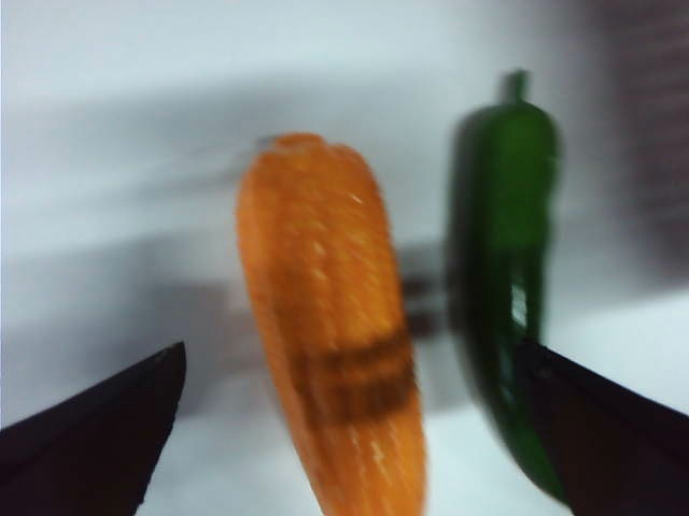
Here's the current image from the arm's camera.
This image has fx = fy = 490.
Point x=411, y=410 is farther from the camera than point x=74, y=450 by 7.4 centimeters.
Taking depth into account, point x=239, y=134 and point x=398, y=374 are 11.3 centimeters apart.
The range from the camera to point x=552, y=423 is 8.8 centimeters.
